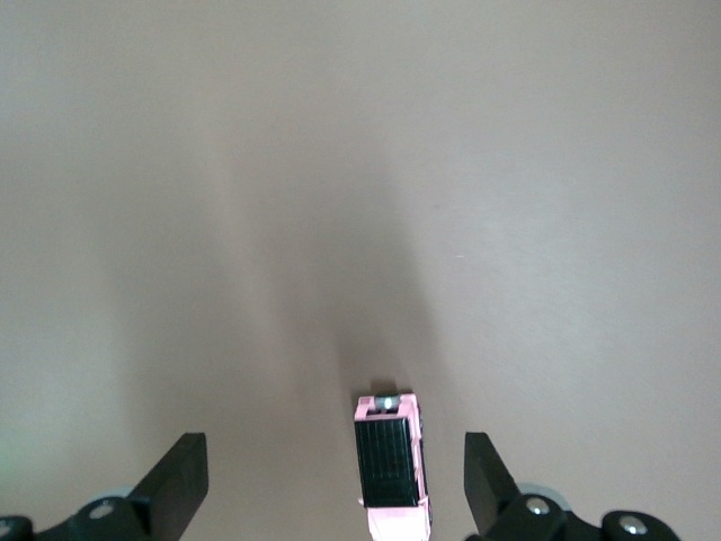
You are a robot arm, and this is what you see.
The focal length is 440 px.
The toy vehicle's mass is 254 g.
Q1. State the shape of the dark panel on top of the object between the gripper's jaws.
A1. Roughly rectangular

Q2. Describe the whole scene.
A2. A pink toy vehicle with a black top sits on a plain, pale grey surface near the bottom of the view. The two black jaws of an open gripper are on either side of it, and soft shadows stretch across the otherwise empty surface.

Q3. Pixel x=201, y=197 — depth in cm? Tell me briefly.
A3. 40.4 cm from the camera.

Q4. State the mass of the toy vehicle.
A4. The toy vehicle has a mass of 254 g.

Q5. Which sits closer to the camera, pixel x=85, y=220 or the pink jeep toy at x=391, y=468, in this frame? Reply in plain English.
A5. The pink jeep toy at x=391, y=468, by the look of it.

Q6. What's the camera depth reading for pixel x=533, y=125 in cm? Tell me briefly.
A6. 34.8 cm, roughly.

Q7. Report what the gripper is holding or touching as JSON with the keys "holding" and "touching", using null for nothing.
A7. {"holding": null, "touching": null}

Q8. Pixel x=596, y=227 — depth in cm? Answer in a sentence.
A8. It's 34.1 cm away.

